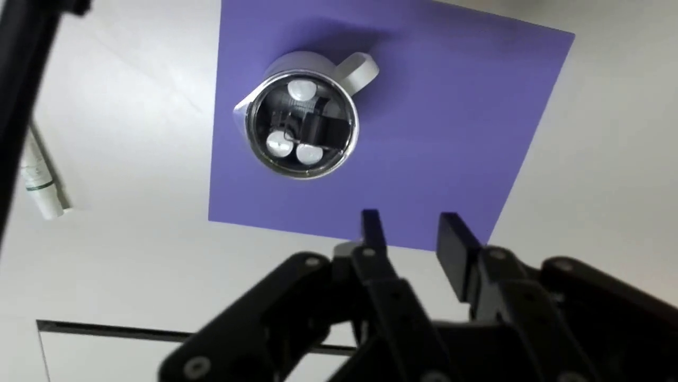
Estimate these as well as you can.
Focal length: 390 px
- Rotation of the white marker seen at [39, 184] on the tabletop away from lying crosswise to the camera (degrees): 87
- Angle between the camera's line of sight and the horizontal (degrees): 63
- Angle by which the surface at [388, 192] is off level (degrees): 0
